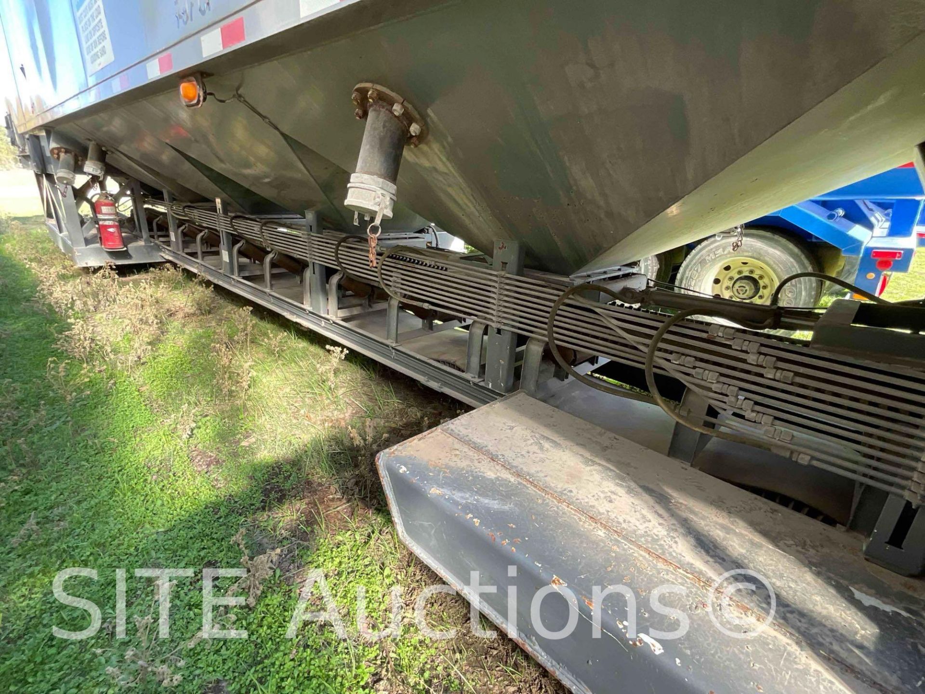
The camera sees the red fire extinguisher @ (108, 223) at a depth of 4.19 m.
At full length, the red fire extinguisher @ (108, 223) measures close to 0.48 m.
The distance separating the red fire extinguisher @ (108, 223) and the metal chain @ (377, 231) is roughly 3.64 m.
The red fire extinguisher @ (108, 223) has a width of 0.17 m.
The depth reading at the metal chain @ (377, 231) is 1.71 m.
